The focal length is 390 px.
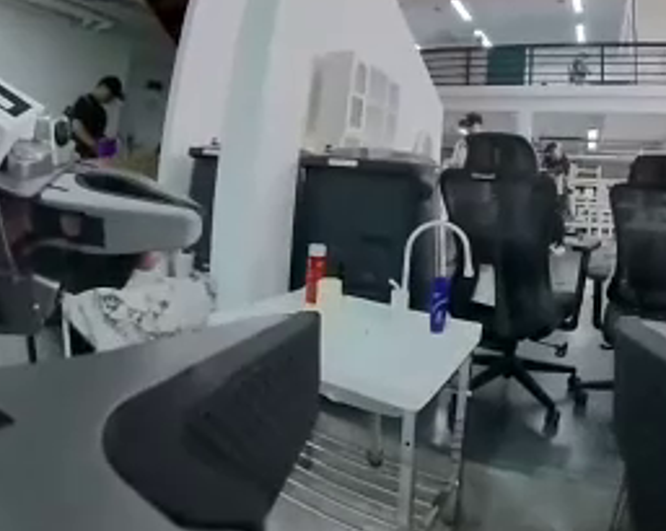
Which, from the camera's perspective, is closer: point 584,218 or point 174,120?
point 174,120

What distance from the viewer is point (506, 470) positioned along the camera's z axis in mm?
1291

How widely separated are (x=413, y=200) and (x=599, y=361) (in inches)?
57.17

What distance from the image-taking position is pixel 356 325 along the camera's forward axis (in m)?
1.328

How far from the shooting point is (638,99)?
4.778 m

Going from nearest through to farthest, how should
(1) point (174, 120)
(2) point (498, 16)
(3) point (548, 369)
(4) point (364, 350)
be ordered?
(4) point (364, 350) → (3) point (548, 369) → (1) point (174, 120) → (2) point (498, 16)

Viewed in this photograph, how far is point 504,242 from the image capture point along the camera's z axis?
142.7 centimetres

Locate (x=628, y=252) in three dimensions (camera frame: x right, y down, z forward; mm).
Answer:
(1345, 28, 1518)

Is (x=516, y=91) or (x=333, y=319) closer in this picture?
(x=333, y=319)

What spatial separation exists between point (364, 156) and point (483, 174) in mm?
510

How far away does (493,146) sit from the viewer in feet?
4.326

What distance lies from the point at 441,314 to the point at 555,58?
6828 millimetres

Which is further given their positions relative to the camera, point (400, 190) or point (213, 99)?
point (213, 99)

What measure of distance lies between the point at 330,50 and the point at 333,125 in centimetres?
67.3

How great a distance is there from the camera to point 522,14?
573.3 cm

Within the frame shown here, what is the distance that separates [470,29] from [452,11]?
54.7 cm

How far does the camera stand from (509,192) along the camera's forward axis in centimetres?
133.6

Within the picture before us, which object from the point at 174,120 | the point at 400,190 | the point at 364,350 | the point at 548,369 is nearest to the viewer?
the point at 364,350

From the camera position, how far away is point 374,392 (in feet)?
3.123

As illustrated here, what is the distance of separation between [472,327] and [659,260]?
1019mm

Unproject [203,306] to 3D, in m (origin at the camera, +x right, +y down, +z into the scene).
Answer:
(-0.513, 0.175, 1.665)

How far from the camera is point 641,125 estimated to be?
5412mm

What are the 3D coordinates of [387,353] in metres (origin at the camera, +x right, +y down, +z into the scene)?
(0.145, 0.250, 1.145)
